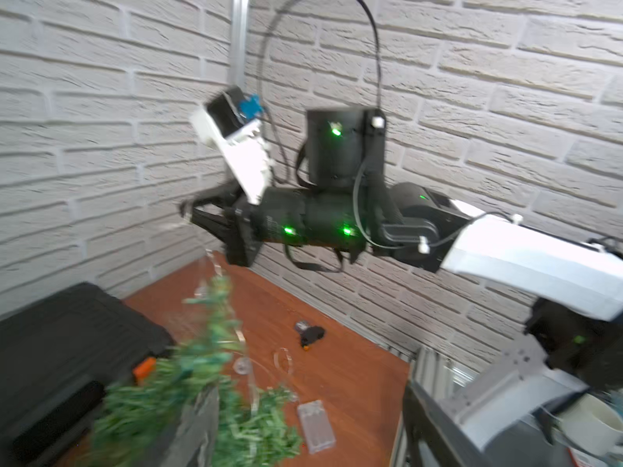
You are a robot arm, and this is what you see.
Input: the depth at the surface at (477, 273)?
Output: 26.6 cm
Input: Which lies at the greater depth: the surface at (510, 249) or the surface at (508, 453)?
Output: the surface at (508, 453)
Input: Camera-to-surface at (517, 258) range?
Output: 25.5 cm
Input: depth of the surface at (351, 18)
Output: 57.3 cm
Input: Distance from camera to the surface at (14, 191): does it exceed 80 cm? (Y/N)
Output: N
